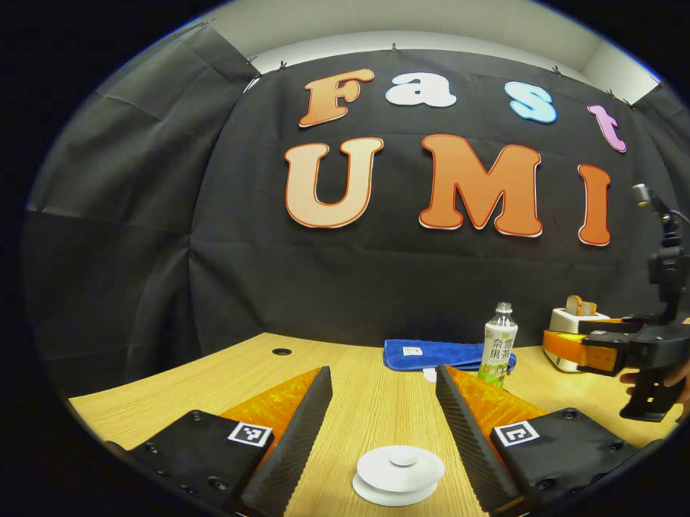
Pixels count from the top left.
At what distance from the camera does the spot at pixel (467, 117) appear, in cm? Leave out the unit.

57.5

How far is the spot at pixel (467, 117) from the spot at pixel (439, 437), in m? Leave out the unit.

0.914

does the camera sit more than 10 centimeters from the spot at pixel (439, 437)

Yes.

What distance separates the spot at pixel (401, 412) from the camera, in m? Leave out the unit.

0.328

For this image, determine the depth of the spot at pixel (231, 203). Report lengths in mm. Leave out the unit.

737

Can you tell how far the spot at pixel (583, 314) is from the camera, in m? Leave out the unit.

0.346

